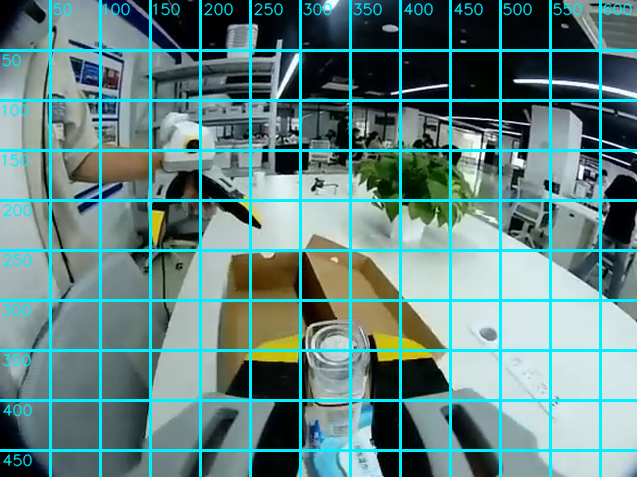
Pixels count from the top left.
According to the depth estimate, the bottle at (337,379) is 0.09 m from the camera.
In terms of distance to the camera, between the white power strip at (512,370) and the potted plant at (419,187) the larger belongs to the potted plant.
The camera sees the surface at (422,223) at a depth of 0.75 m.
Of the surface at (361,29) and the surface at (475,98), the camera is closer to the surface at (361,29).
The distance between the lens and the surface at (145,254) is 2.03 m.
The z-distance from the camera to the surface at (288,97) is 5.61 m.
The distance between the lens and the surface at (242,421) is 0.05 m.
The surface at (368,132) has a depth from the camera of 5.68 m.
